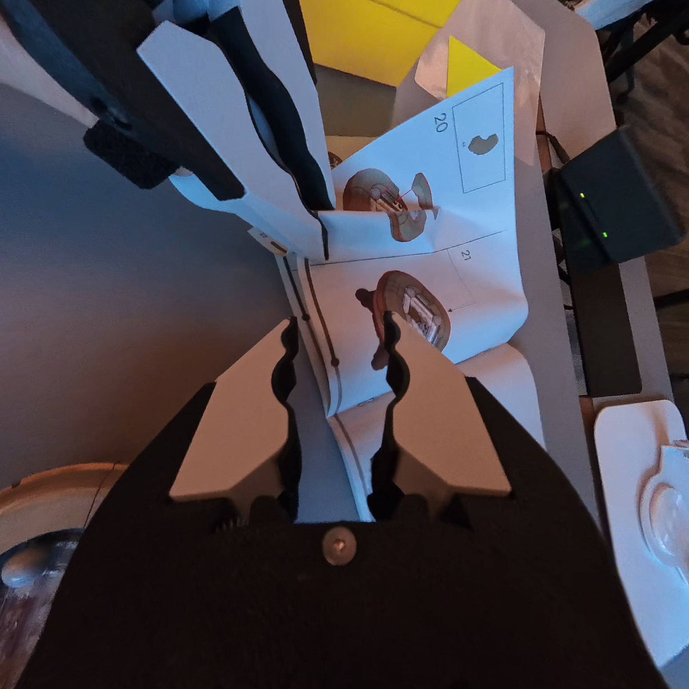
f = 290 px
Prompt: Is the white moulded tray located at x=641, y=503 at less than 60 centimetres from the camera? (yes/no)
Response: Yes

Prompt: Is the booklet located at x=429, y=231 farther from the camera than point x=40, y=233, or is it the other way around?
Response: The booklet located at x=429, y=231 is farther.

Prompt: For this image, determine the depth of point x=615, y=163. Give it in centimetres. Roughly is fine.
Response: 29 centimetres.

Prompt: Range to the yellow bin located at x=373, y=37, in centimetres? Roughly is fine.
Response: Its depth is about 21 centimetres.

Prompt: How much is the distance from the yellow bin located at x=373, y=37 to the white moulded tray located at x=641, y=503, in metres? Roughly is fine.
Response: ~0.46 metres

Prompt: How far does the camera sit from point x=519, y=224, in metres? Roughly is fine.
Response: Its depth is about 0.29 metres.

